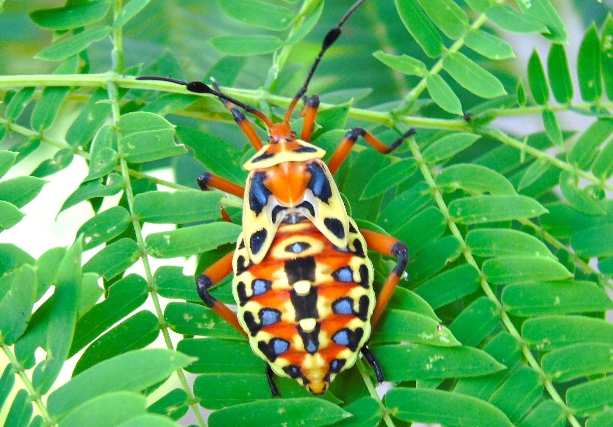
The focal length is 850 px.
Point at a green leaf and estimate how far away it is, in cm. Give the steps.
Position in the image: (61, 319)
Edges: (44, 392), (78, 239)
Apparent size = sqrt((78 - 44)**2 + (392 - 239)**2) = 157 px
Physical size ~ 1.4 cm
Depth = focal length * physical size / apparent size = 850 * 1.4 / 157 = 7.6 cm
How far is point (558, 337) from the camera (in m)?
0.09
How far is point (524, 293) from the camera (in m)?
0.09
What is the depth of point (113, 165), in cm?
9.2
